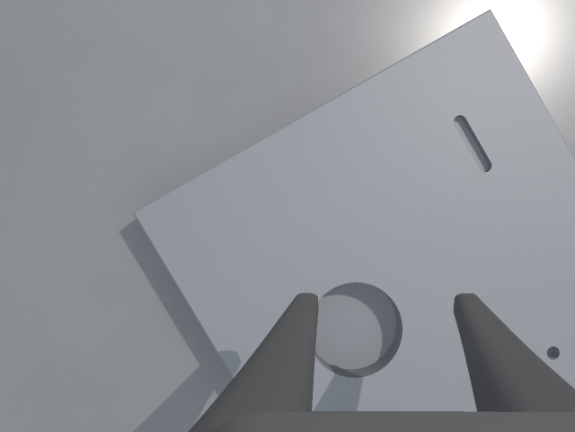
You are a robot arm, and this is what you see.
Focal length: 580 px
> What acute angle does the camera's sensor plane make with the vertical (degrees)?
89
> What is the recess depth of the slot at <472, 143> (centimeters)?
0.3
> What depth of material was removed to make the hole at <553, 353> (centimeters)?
0.5
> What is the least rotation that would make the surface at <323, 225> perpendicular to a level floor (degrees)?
90
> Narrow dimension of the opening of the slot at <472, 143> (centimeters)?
0.5
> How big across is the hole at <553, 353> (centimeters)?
0.5
